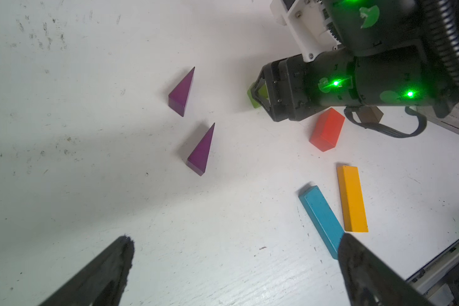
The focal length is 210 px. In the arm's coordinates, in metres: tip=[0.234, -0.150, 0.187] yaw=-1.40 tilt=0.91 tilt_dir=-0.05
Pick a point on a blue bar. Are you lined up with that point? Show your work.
Blue bar: pixel (329, 227)
Where the gripper would land if lowered vertically: (196, 232)
Gap right in the image ≈ 0.179 m
Gap up in the image ≈ 0.005 m
Image right, in the arm's axes = (cos(yaw), sin(yaw)) = (cos(-1.40), sin(-1.40)) = (0.170, -0.985)
Image up, in the arm's axes = (-sin(yaw), cos(yaw)) = (0.985, 0.170)
Move = gap right * image right + gap up * image up = 0.179 * (0.170, -0.985) + 0.005 * (0.985, 0.170) = (0.035, -0.175) m
New position = tip + move = (0.234, -0.150) + (0.035, -0.175) = (0.269, -0.325) m
Distance to move = sqrt(0.035^2 + (-0.175)^2) = 0.178 m
Lined up (within 0.02 m)? 0.178 >= 0.02, so no
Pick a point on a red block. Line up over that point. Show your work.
Red block: pixel (329, 125)
Where the gripper would land if lowered vertically: (196, 232)
Gap right in the image ≈ 0.194 m
Gap up in the image ≈ 0.142 m
Image right, in the arm's axes = (cos(yaw), sin(yaw)) = (cos(-1.40), sin(-1.40)) = (0.170, -0.985)
Image up, in the arm's axes = (-sin(yaw), cos(yaw)) = (0.985, 0.170)
Move = gap right * image right + gap up * image up = 0.194 * (0.170, -0.985) + 0.142 * (0.985, 0.170) = (0.173, -0.167) m
New position = tip + move = (0.234, -0.150) + (0.173, -0.167) = (0.407, -0.317) m
Distance to move = sqrt(0.173^2 + (-0.167)^2) = 0.240 m
Lined up before moving (within 0.02 m)? 0.240 >= 0.02, so no
